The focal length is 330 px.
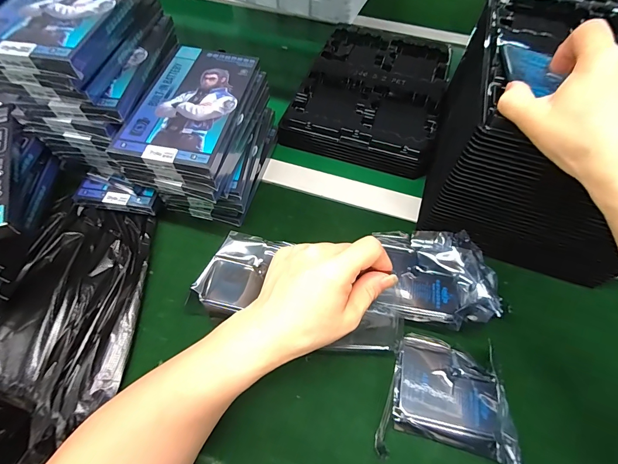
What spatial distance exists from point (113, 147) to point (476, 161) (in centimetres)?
32.7

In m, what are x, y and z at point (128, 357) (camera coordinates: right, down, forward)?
(-0.175, 0.121, 0.325)

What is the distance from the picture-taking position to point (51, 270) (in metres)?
0.367

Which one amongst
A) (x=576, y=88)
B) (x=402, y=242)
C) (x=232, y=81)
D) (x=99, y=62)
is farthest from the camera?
(x=402, y=242)

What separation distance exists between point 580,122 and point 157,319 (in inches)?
15.55

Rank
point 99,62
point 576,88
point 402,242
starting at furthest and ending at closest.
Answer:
point 402,242
point 99,62
point 576,88

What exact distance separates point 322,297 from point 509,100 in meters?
0.206

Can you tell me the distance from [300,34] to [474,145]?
1.996ft

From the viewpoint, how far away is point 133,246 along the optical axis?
38.0cm

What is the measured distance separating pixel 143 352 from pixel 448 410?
294mm

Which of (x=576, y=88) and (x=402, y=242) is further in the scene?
(x=402, y=242)

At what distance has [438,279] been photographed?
13.91 inches

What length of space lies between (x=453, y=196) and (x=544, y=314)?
0.165 meters

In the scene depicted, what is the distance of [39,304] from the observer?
347mm

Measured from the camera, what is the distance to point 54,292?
351mm

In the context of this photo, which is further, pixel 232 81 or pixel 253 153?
pixel 253 153

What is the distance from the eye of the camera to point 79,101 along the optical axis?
29.6 cm

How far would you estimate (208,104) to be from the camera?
1.061 feet

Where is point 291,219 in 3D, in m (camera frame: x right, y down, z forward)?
(-0.023, -0.016, 0.422)

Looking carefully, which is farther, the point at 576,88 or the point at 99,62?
the point at 99,62

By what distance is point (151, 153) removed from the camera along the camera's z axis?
29.0cm

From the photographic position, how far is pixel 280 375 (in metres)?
0.319

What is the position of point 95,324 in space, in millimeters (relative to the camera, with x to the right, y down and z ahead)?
(-213, 92, 333)
